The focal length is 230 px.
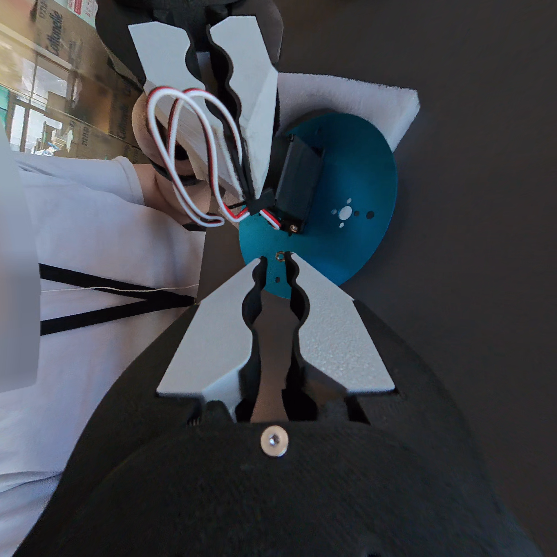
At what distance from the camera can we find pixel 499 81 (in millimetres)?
105

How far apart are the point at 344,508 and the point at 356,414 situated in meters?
0.02

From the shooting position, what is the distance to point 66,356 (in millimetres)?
238

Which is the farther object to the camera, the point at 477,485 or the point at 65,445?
the point at 65,445

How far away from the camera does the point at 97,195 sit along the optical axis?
0.30 meters

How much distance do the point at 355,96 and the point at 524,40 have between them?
0.07 metres

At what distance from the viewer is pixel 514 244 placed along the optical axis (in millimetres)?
98

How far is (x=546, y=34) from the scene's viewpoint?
96 mm

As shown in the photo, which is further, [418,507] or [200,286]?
[200,286]

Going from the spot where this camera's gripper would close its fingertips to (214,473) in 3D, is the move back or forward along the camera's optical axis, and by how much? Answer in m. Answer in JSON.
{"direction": "back", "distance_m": 0.108}

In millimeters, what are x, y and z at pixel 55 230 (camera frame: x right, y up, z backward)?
(-251, 54, -264)

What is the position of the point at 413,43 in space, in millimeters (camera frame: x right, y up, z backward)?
(75, 130, -129)

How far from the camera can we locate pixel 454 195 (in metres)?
0.11

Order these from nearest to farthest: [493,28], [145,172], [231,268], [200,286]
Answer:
[493,28] → [231,268] → [200,286] → [145,172]

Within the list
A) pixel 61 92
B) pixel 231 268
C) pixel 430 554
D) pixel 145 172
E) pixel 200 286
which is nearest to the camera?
pixel 430 554

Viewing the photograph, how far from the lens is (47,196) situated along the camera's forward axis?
27.2 cm

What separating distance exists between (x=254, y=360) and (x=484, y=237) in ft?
0.37

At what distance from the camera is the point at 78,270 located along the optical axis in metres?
0.26

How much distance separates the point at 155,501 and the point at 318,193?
147 millimetres

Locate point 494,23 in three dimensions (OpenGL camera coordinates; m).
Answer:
(0.099, 0.117, -0.107)

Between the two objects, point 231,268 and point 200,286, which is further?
point 200,286

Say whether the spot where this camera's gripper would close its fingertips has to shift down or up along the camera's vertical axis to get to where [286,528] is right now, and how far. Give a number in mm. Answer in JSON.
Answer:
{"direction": "down", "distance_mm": 55}

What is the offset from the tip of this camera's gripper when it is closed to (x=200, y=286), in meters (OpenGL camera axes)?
(-0.081, -0.022, -0.095)

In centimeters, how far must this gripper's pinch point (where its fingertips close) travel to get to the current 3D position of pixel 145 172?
32.3

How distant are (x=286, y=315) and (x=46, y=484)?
30.1cm

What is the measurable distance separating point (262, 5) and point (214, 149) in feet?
0.34

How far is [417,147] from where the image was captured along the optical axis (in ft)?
0.41
